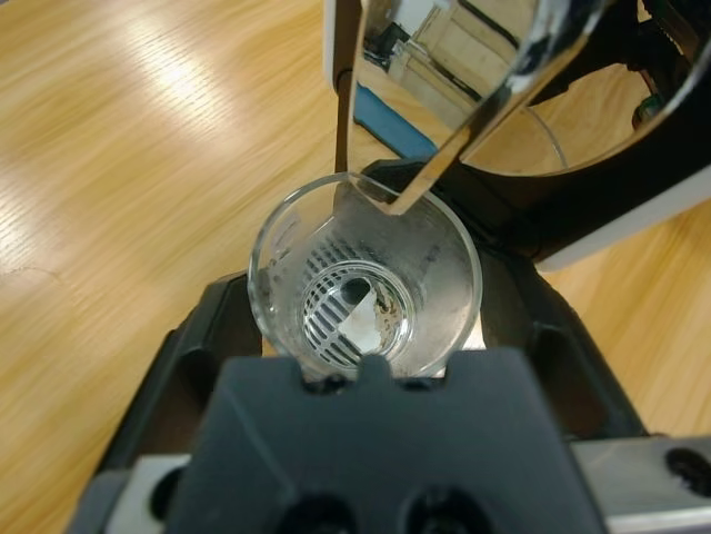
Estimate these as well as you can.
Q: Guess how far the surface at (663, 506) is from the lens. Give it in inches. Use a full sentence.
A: Looking through the camera, the surface at (663, 506) is about 1.6 in away.
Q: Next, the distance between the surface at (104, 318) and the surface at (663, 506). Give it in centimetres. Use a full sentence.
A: The Euclidean distance from the surface at (104, 318) to the surface at (663, 506) measures 23.8 cm.
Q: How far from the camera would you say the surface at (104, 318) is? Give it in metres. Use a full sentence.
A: The surface at (104, 318) sits 0.188 m from the camera.
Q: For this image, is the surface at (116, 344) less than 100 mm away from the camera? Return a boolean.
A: false
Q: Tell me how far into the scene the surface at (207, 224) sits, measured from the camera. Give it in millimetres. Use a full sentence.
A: The estimated depth of the surface at (207, 224) from the camera is 211 mm.
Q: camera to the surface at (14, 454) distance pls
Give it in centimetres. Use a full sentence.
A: From where the picture was taken, the surface at (14, 454) is about 16.3 cm away.
